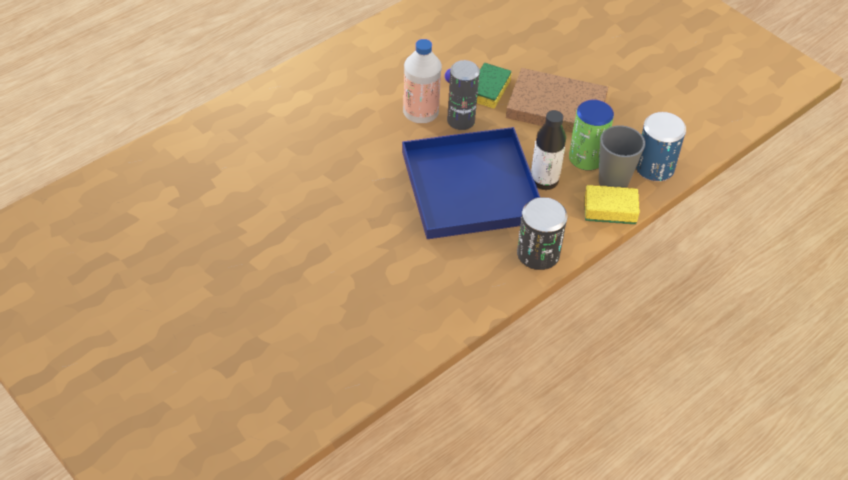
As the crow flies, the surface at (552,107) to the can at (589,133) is 0.16 metres.
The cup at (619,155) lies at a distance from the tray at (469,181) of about 0.27 metres.
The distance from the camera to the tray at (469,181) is 2.14 metres.
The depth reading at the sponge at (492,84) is 2.27 metres.
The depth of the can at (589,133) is 2.09 metres.
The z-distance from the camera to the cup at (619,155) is 2.05 metres.
